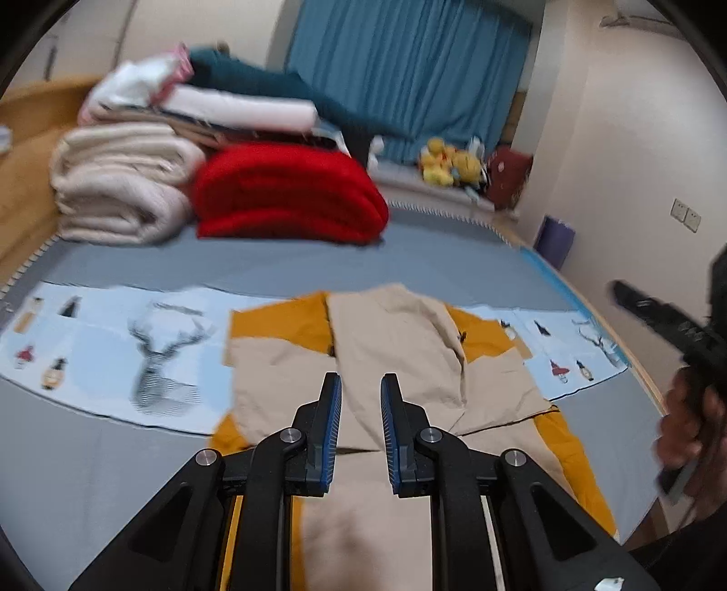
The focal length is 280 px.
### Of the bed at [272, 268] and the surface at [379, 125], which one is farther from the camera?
the surface at [379, 125]

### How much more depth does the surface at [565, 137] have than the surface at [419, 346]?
61.3 cm

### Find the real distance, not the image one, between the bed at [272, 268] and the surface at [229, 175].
27.3 cm

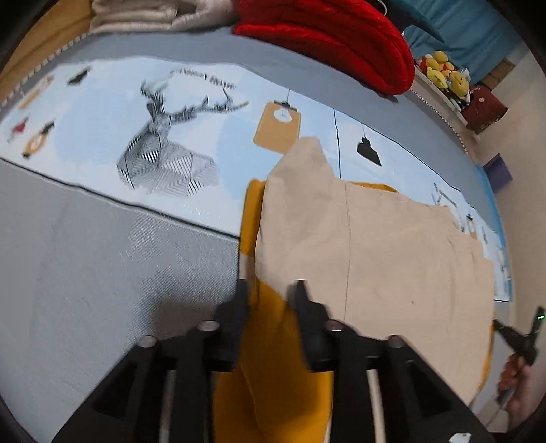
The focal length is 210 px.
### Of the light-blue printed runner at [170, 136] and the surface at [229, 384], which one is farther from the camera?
the light-blue printed runner at [170, 136]

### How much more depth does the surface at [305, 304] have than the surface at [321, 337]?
2.1 cm

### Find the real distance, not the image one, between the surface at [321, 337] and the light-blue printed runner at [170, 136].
23.3 cm

